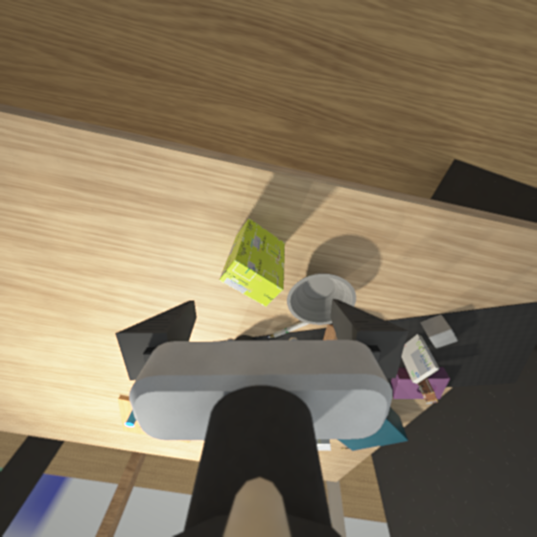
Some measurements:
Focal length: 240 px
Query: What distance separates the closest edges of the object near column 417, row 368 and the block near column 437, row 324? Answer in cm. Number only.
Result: 1.0
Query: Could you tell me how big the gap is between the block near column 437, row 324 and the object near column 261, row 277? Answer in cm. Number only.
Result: 24.9
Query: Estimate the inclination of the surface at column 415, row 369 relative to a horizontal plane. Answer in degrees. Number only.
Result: 90
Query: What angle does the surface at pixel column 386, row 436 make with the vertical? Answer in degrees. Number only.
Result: 90
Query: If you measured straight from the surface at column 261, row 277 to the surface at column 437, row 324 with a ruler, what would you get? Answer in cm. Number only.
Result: 29.1
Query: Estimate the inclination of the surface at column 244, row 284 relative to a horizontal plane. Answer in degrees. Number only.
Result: 0
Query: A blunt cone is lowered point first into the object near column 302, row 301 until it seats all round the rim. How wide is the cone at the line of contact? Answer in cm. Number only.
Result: 7.9
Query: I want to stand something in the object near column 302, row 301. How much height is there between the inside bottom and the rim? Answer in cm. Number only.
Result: 2.9
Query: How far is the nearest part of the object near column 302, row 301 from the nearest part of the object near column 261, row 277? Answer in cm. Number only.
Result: 3.3
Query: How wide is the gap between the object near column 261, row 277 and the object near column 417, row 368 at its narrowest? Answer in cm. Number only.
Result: 26.8
